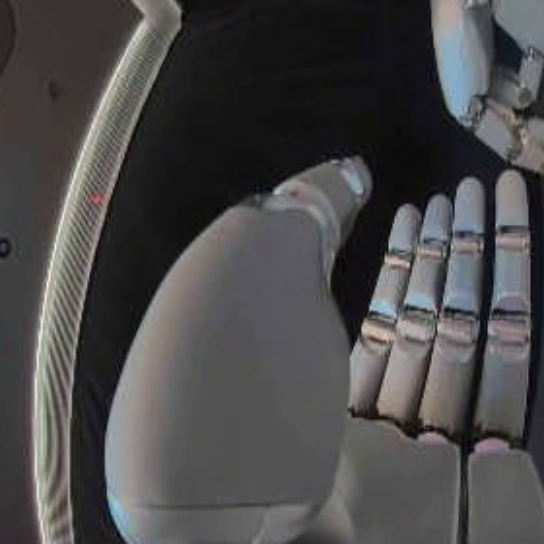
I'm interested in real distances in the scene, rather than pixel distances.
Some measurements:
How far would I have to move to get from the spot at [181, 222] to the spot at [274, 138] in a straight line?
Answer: around 34.4 cm
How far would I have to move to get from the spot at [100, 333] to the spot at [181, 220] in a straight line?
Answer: around 51.7 cm
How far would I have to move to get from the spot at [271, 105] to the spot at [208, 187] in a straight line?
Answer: around 26.5 cm
